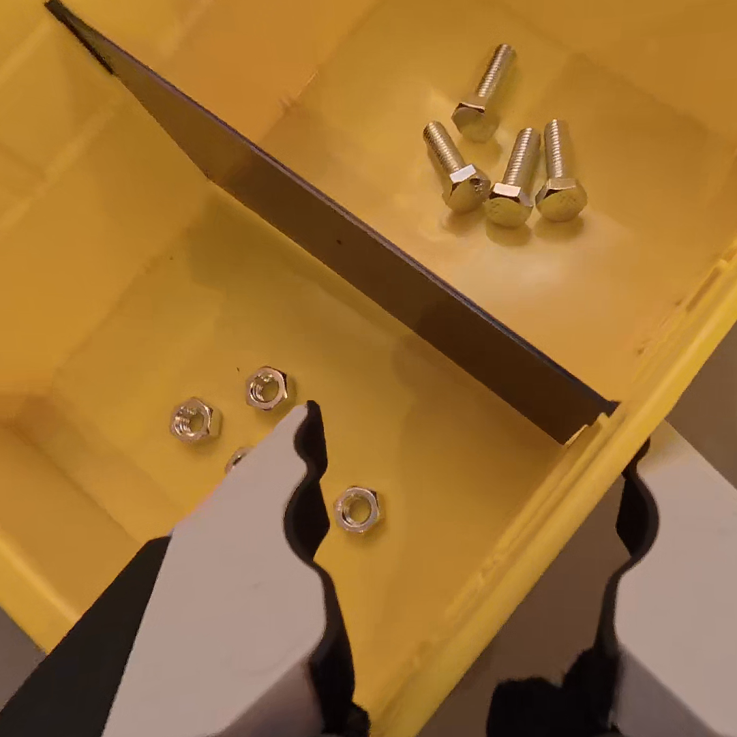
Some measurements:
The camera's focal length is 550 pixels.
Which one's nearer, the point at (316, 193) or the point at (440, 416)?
Going with the point at (316, 193).
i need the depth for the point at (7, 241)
Looks like 8.5 in.
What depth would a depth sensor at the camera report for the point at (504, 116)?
Looks like 9.0 in.
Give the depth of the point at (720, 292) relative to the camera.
It's about 4.2 in away.
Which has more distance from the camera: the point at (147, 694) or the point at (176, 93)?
I think the point at (176, 93).
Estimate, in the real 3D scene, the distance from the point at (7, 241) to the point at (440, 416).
Somewhere around 6.0 in.
